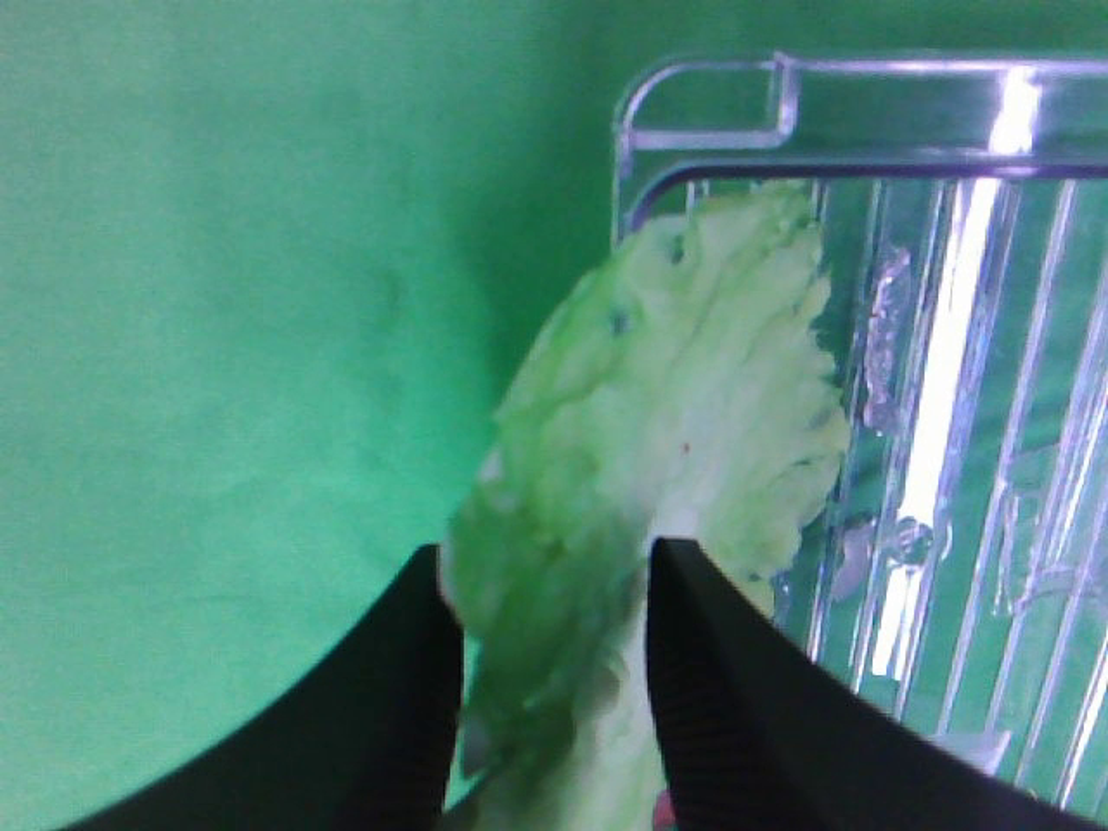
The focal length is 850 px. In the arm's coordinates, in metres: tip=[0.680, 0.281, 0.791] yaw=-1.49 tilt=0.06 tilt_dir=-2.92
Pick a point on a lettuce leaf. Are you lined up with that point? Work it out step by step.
Lettuce leaf: at (676, 433)
Going straight down, the gripper lands at: (550, 602)
Gap right in the image ≈ 0.017 m
Gap up in the image ≈ 0.022 m
Image right, in the arm's axes = (cos(yaw), sin(yaw)) = (cos(-1.49), sin(-1.49)) = (0.081, -0.997)
Image up, in the arm's axes = (-sin(yaw), cos(yaw)) = (0.997, 0.081)
Move = gap right × image right + gap up × image up = 0.017 × (0.081, -0.997) + 0.022 × (0.997, 0.081) = (0.023, -0.015) m
New position = tip + move = (0.680, 0.281) + (0.023, -0.015) = (0.703, 0.266) m
Distance to move = √(0.023² + (-0.015)²) = 0.027 m
Lined up (within 0.02 m)? 0.027 ≥ 0.02, so no
